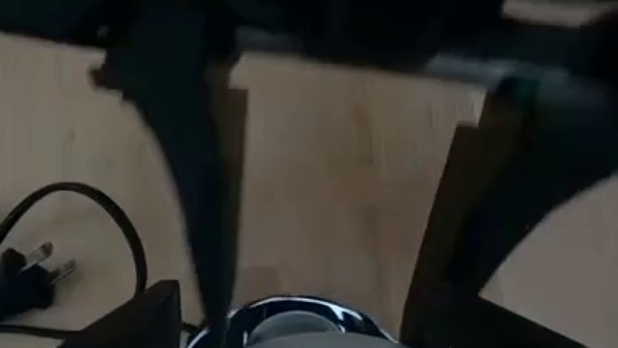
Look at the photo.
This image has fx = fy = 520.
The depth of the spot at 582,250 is 8.4 inches.
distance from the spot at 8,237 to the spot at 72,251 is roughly 1.2 inches
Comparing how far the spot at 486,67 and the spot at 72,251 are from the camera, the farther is the spot at 72,251.
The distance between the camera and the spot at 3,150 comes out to 8.7 inches.
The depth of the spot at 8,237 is 8.3 inches.
